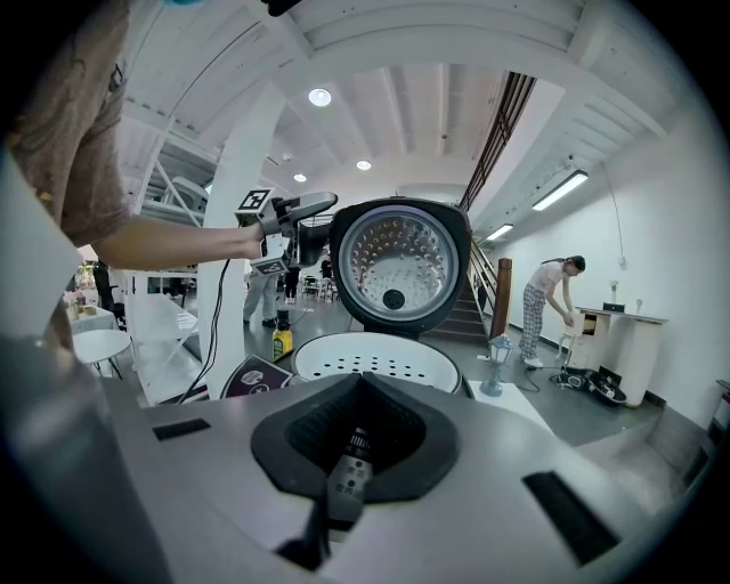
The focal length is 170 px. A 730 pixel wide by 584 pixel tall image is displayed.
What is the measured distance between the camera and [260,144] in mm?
945

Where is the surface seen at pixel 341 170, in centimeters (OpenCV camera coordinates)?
(-105.9, -543.3, 696.1)

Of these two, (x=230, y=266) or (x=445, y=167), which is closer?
(x=230, y=266)

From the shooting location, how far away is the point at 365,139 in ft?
17.50

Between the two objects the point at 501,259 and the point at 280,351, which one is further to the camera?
the point at 501,259

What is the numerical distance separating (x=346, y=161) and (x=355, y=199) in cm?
180.4

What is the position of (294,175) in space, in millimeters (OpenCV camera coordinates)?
(-3292, -5370, 6935)

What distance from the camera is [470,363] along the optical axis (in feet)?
5.41

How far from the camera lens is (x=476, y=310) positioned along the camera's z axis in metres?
2.65

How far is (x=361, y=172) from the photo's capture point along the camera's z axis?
677.2 cm

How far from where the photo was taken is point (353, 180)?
22.774ft

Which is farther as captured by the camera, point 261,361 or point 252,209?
point 252,209

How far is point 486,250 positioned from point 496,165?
3489 mm

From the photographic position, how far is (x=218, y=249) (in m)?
0.25

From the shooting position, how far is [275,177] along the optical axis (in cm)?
637.6

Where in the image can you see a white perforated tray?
(375, 356)

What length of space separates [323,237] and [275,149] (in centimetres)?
791.6

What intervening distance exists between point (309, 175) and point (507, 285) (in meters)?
9.02
